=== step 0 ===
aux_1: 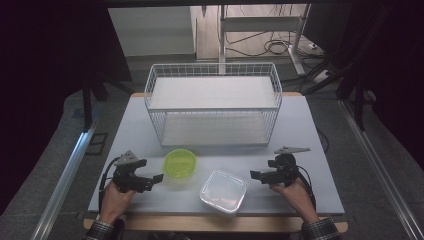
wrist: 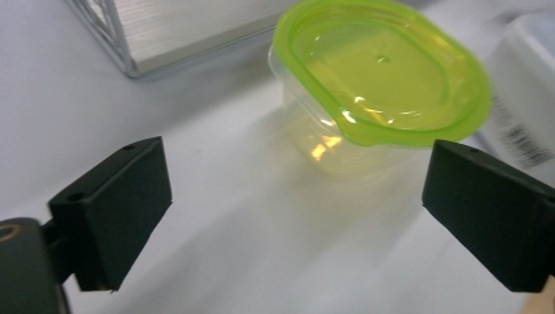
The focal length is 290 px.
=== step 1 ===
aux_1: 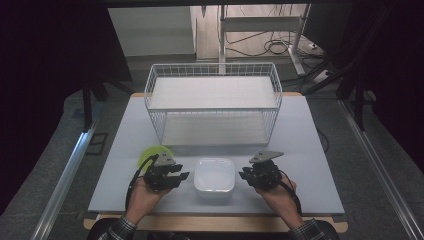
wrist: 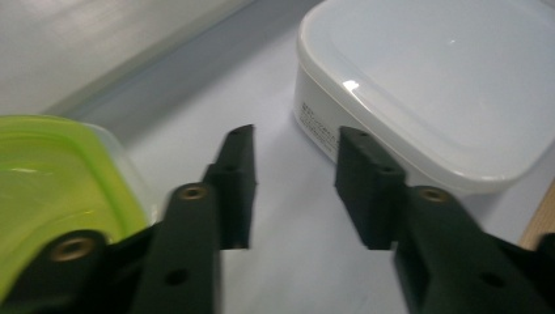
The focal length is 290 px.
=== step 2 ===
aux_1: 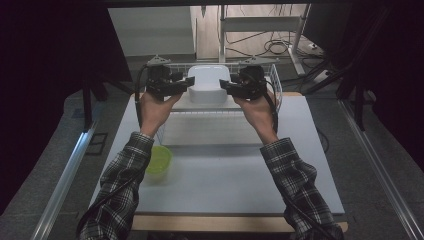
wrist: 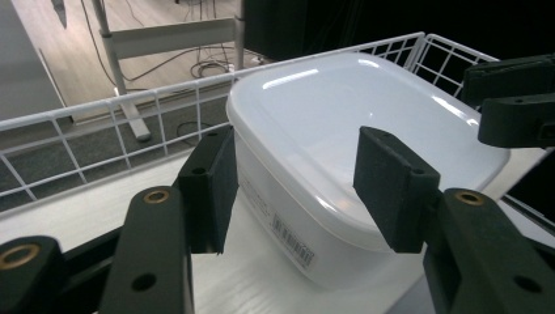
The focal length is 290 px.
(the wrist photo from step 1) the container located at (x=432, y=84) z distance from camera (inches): 5
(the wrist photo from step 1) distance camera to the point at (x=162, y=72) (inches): 7
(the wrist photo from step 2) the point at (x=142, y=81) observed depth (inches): 70
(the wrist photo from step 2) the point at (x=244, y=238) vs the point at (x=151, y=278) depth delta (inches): 12
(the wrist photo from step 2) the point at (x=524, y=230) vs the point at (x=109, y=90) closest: point at (x=524, y=230)
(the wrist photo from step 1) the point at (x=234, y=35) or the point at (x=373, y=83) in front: point at (x=373, y=83)
